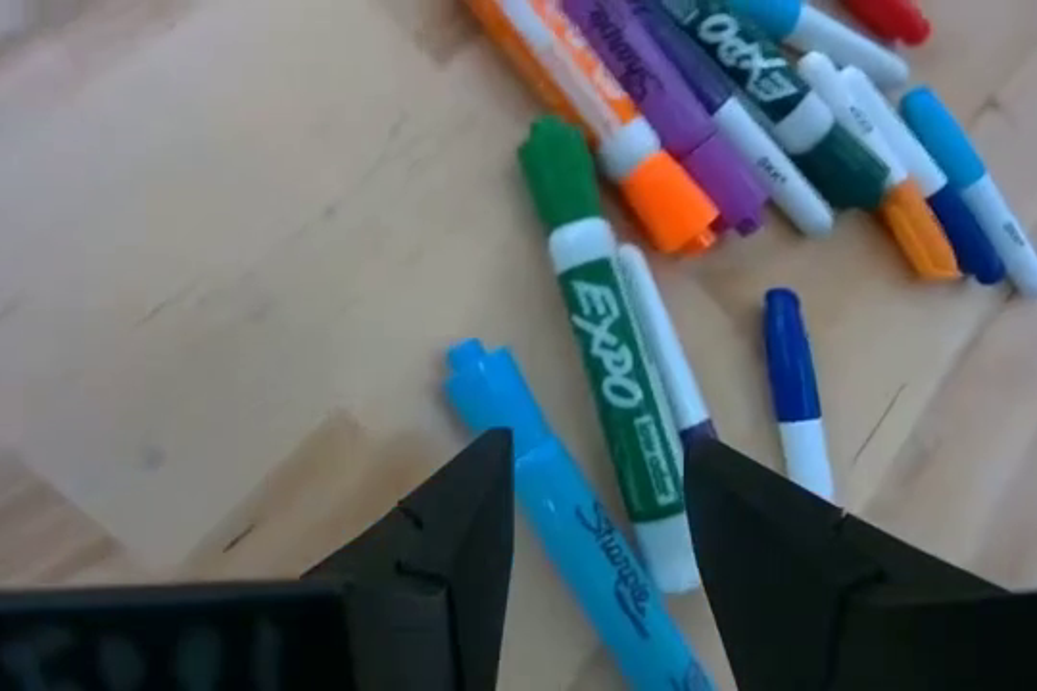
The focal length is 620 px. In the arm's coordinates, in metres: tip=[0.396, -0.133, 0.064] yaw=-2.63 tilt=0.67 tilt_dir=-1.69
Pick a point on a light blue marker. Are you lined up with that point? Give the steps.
Light blue marker: pixel (555, 500)
Where the gripper would land if lowered straight down: (536, 460)
Gap right in the picture ≈ 0.005 m
Gap up in the picture ≈ -0.008 m
Picture right, in the arm's axes = (cos(yaw), sin(yaw)) = (cos(-2.63), sin(-2.63)) = (-0.872, -0.490)
Picture up, in the arm's axes = (-sin(yaw), cos(yaw)) = (0.490, -0.872)
Move = gap right · picture right + gap up · picture up = 0.005 · (-0.872, -0.490) + (-0.008) · (0.490, -0.872) = (-0.008, 0.005) m
Goal = tip + move = (0.396, -0.133) + (-0.008, 0.005) = (0.388, -0.128) m
Length of the move = √((-0.008)² + 0.005²) = 0.009 m
Lined up (within 0.02 m)? 0.009 < 0.02, so yes
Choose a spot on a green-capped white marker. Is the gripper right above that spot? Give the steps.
Green-capped white marker: pixel (607, 375)
Where the gripper would land if lowered straight down: (536, 460)
Gap right in the picture ≈ 0.018 m
Gap up in the picture ≈ 0.020 m
Picture right, in the arm's axes = (cos(yaw), sin(yaw)) = (cos(-2.63), sin(-2.63)) = (-0.872, -0.490)
Picture up, in the arm's axes = (-sin(yaw), cos(yaw)) = (0.490, -0.872)
Move = gap right · picture right + gap up · picture up = 0.018 · (-0.872, -0.490) + 0.020 · (0.490, -0.872) = (-0.006, -0.026) m
Goal = tip + move = (0.396, -0.133) + (-0.006, -0.026) = (0.390, -0.159) m
Length of the move = √((-0.006)² + (-0.026)²) = 0.027 m
Lined up (within 0.02 m)? 0.027 ≥ 0.02, so no
